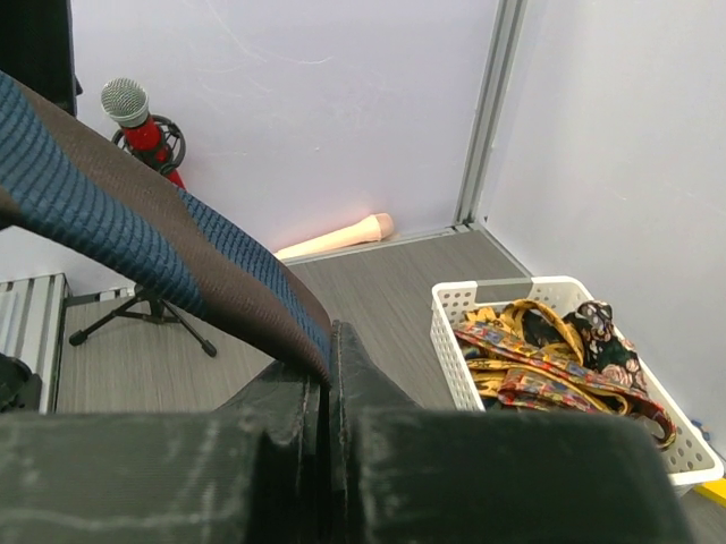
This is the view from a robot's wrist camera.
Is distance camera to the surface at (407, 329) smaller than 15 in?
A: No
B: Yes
A
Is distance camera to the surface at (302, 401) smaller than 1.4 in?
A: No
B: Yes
A
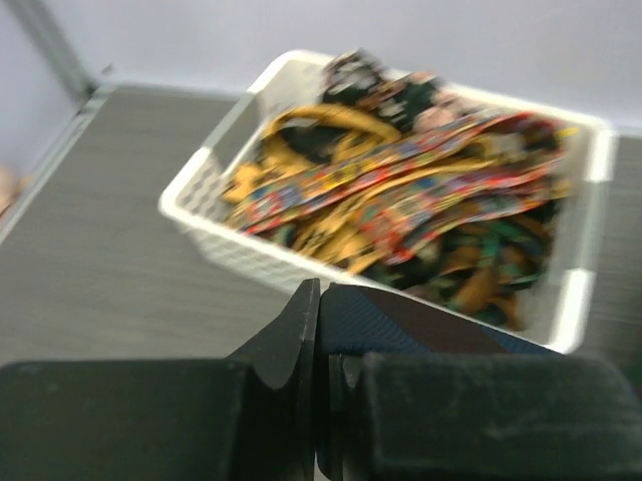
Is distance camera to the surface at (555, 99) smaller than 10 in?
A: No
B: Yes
A
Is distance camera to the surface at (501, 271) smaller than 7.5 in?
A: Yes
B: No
B
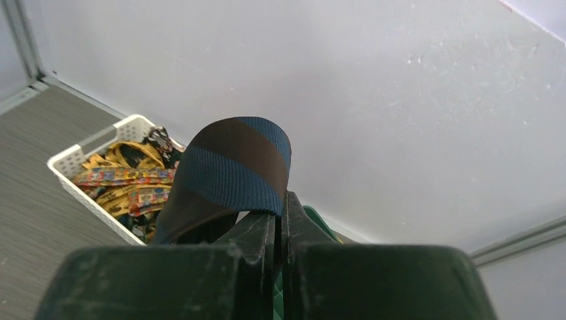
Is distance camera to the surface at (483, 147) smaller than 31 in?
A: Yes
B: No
A
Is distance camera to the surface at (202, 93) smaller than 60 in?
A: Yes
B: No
A
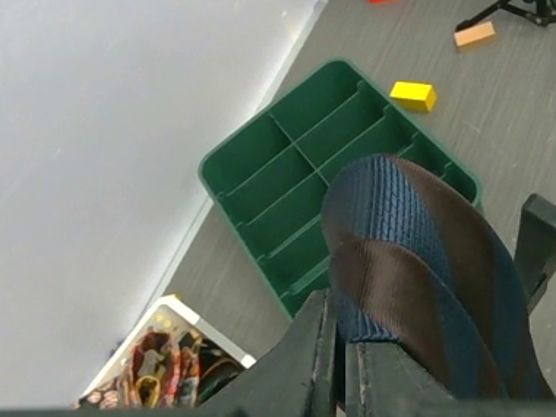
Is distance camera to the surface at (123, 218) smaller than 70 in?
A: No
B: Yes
B
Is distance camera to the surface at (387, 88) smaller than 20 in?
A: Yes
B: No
B
